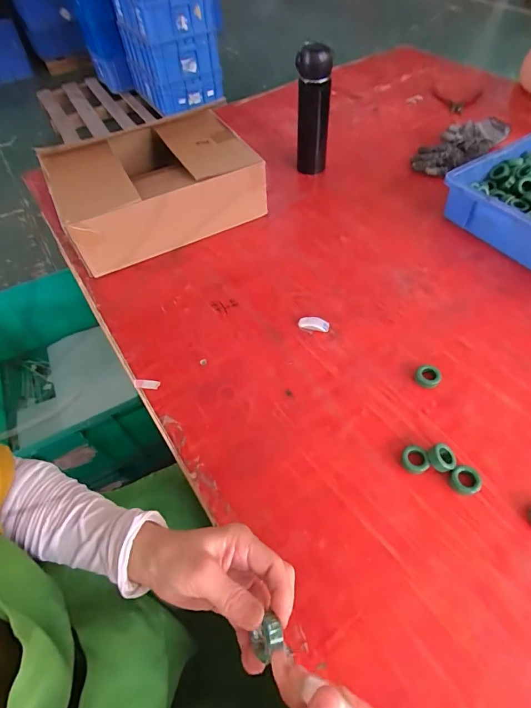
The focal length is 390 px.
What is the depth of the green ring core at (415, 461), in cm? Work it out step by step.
Endpoints: (400, 462), (429, 462)
Actual size ≈ 3.4 cm
Size in the image = 429 - 400 = 29 px
Depth = focal length * actual size / size in the image = 390 * 3.4 / 29 = 45.7 cm
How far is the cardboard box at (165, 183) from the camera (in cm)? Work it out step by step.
Endpoints: (60, 225), (260, 156)
Actual size ≈ 39.2 cm
Size in the image = sqrt((260 - 60)^2 + (225 - 156)^2) = 212 px
Depth = focal length * actual size / size in the image = 390 * 39.2 / 212 = 72.1 cm
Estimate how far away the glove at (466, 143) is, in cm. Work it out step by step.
Endpoints: (412, 170), (503, 121)
Actual size ≈ 22.4 cm
Size in the image = sqrt((503 - 412)^2 + (170 - 121)^2) = 103 px
Depth = focal length * actual size / size in the image = 390 * 22.4 / 103 = 84.8 cm
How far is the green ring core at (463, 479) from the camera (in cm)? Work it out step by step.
Endpoints: (448, 479), (481, 479)
Actual size ≈ 3.6 cm
Size in the image = 481 - 448 = 33 px
Depth = focal length * actual size / size in the image = 390 * 3.6 / 33 = 42.5 cm
